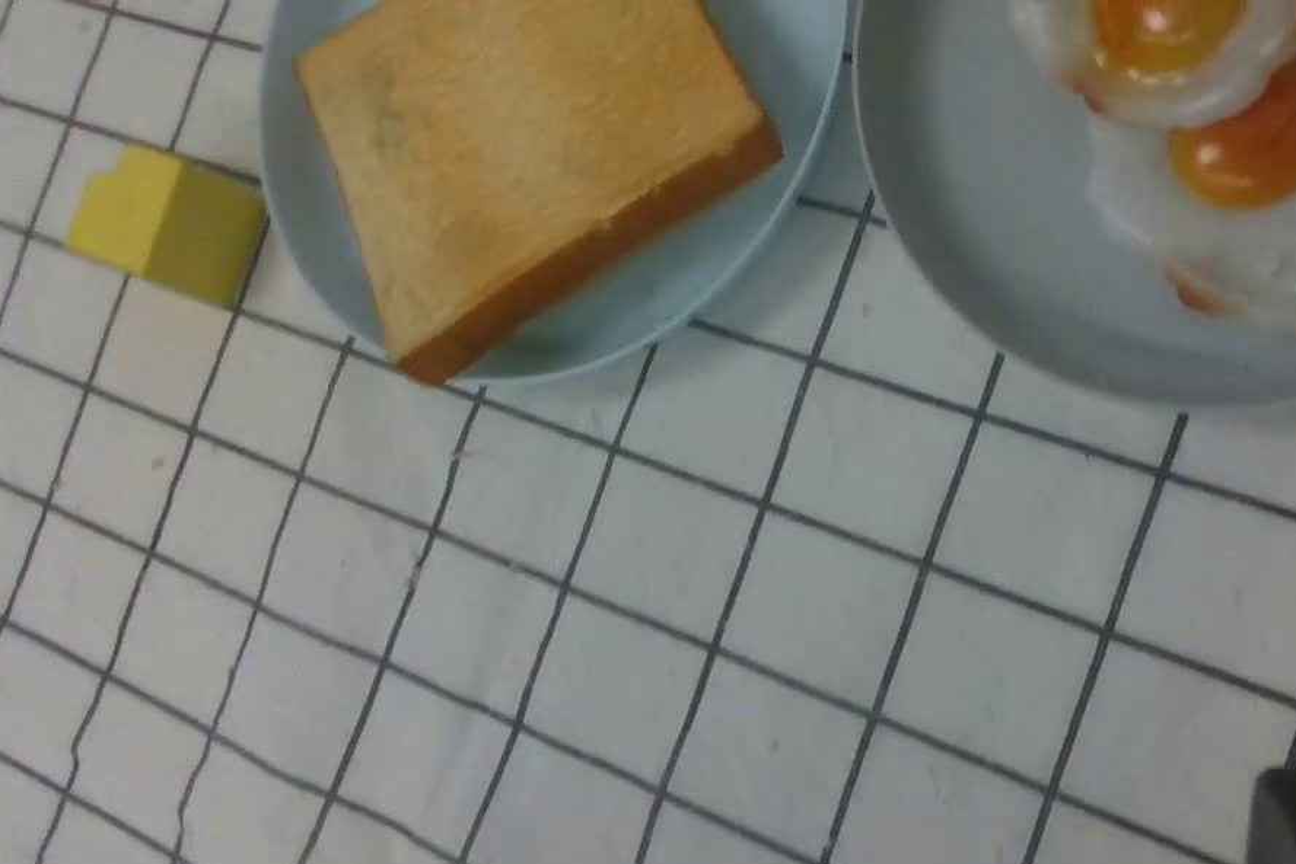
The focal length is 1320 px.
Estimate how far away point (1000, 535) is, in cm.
33.1
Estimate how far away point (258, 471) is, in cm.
41.2
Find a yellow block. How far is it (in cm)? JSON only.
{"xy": [166, 220], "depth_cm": 39.3}
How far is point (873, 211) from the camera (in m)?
0.35
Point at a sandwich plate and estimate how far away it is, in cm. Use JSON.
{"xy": [684, 267], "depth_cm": 36.6}
